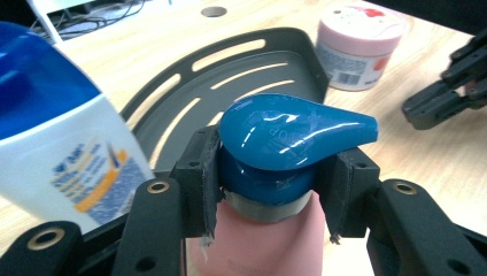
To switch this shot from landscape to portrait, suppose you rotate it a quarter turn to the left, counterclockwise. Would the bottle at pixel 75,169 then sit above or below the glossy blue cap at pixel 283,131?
Below.
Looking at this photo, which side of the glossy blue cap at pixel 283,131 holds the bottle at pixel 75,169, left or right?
Left.
